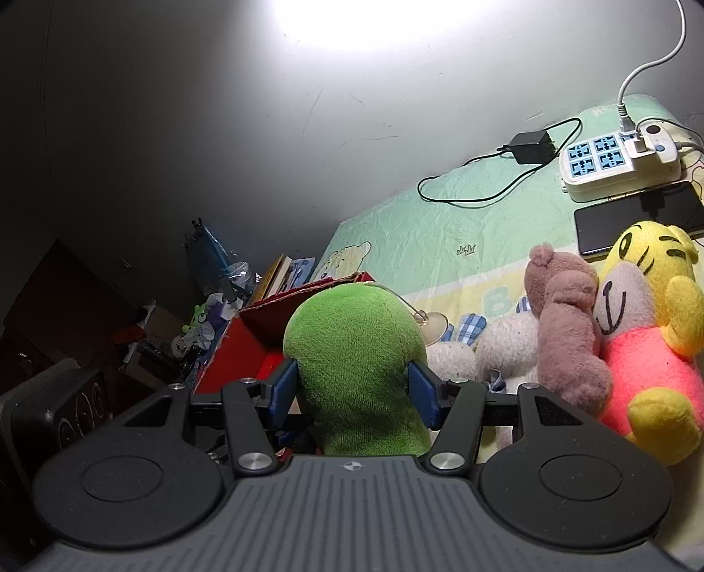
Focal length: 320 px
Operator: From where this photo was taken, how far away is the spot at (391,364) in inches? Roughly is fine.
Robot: 5 in
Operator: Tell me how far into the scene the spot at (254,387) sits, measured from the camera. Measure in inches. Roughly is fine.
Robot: 4 in
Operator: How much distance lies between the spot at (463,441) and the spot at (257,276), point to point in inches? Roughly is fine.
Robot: 43 in
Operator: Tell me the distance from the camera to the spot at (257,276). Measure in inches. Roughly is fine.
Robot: 43 in
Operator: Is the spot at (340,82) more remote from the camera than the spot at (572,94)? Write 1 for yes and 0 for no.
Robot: 1
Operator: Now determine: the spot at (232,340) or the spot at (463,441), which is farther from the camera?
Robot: the spot at (232,340)
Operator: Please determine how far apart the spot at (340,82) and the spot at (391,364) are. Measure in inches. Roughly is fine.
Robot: 23 in
